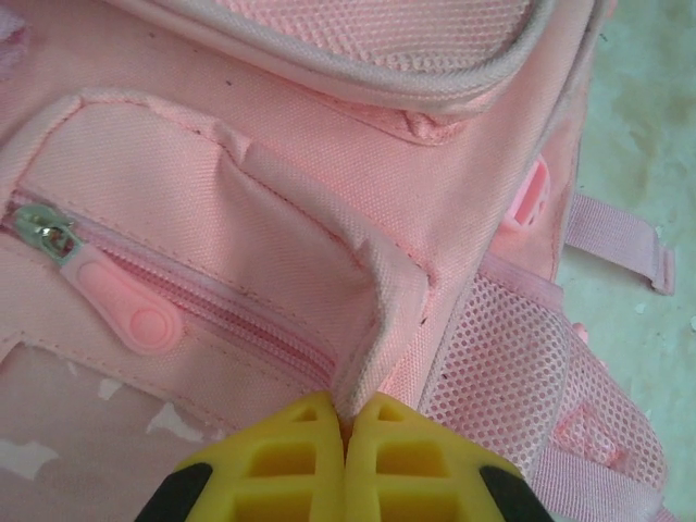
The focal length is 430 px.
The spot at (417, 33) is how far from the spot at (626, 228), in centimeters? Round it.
About 20 cm apart.
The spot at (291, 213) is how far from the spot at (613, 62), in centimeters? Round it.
About 26 cm apart.
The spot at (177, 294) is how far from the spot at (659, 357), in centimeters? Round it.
About 25 cm apart.
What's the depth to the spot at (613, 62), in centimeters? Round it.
About 25 cm.
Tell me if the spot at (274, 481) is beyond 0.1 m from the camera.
No.
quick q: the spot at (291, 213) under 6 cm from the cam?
No.
